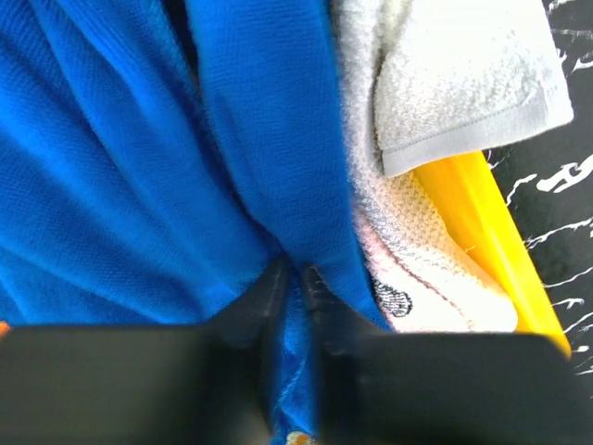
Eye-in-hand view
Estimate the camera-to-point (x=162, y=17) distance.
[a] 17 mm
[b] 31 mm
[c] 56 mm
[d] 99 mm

[d] 99 mm

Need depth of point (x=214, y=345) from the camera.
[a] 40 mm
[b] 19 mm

[a] 40 mm

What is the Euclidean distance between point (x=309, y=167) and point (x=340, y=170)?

11 mm

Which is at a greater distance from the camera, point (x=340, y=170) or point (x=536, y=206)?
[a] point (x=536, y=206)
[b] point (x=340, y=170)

[a] point (x=536, y=206)

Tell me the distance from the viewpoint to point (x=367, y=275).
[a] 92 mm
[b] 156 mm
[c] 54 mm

[b] 156 mm

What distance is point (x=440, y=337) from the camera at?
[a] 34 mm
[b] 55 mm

[a] 34 mm

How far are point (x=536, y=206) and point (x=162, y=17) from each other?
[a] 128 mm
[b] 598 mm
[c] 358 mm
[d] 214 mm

[d] 214 mm

